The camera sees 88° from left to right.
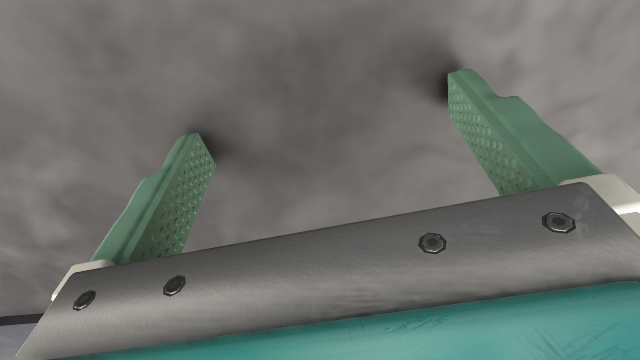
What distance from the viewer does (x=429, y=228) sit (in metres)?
0.06

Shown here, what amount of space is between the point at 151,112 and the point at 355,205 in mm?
113

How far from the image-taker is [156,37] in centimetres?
13.1

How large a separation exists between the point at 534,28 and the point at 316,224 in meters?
0.14

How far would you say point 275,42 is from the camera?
0.13m

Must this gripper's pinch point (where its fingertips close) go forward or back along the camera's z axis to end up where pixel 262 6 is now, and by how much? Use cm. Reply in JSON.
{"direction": "back", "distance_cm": 2.6}

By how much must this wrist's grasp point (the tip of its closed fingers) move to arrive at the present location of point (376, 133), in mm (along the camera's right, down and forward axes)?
(27, 3, 9)

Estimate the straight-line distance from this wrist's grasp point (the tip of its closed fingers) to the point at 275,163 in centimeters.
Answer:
3.5

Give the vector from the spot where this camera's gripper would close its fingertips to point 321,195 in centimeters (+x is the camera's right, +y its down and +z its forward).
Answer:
(0.0, 3.4, 3.4)

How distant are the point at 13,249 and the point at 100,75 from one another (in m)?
0.15

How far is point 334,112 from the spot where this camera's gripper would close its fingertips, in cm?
0.8

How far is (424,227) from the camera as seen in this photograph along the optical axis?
0.06m

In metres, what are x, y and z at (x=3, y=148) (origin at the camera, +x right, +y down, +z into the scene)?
(-0.155, -0.015, 0.163)

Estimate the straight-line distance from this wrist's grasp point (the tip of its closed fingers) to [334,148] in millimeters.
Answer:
19

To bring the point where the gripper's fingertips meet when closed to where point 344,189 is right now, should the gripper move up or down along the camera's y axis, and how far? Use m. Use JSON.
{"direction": "down", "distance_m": 0.031}

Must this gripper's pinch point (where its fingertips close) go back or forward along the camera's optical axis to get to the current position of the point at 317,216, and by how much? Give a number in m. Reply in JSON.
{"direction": "forward", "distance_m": 0.044}

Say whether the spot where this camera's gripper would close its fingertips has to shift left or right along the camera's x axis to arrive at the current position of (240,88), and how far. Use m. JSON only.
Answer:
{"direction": "left", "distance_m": 0.035}

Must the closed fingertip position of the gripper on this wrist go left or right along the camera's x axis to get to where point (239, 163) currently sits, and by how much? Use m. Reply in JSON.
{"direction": "left", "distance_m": 0.042}

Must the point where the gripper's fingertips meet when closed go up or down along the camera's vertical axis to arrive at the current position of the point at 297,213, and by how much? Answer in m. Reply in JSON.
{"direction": "down", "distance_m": 0.045}

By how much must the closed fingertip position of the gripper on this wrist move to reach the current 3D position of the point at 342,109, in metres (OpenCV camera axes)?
(0.010, -0.006, 0.001)
